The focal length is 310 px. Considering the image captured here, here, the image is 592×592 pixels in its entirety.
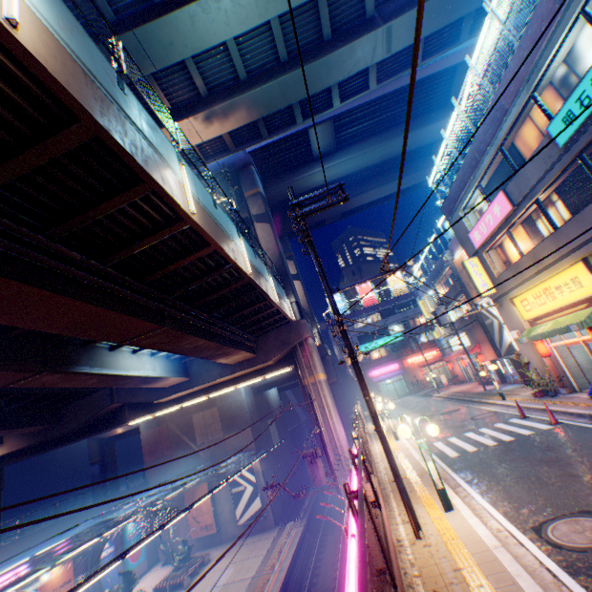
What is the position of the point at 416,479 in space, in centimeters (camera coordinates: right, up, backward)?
(410, -625, -1035)

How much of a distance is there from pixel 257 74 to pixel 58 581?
121ft

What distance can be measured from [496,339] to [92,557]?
3537 cm

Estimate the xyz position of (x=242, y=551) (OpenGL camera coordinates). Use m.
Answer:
(-4.49, -21.21, -25.10)

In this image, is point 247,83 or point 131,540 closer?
point 247,83

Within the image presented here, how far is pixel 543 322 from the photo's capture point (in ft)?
50.9

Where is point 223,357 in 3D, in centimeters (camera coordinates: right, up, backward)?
(-482, -412, -2030)

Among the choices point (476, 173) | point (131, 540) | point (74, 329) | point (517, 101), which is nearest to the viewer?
point (74, 329)

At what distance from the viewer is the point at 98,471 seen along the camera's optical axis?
1466 inches

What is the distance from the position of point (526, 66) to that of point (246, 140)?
20.0m

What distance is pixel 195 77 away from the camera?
19.6m

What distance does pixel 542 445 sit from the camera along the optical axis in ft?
34.1

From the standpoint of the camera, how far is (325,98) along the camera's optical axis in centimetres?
2455

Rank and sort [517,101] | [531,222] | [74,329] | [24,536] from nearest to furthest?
1. [74,329]
2. [517,101]
3. [531,222]
4. [24,536]

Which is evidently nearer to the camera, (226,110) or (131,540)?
(226,110)

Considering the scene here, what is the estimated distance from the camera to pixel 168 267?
35.1 ft

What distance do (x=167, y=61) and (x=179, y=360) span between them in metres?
18.7

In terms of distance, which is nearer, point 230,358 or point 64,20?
point 64,20

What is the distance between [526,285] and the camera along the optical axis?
50.4 ft

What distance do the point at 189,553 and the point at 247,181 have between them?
104 ft

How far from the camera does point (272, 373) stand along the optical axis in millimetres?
24113

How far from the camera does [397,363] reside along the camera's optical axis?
51540 millimetres

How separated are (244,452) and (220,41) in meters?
32.8
